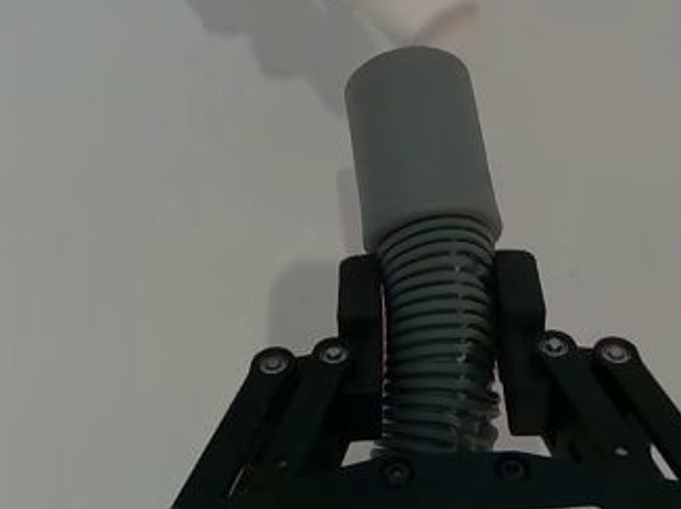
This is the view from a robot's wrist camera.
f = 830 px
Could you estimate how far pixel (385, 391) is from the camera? 16.0 centimeters.
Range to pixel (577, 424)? 13.9 centimeters.
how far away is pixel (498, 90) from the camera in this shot 36.1 centimeters.
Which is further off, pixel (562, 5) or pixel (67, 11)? Pixel (562, 5).
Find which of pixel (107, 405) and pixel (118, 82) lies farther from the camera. Pixel (118, 82).
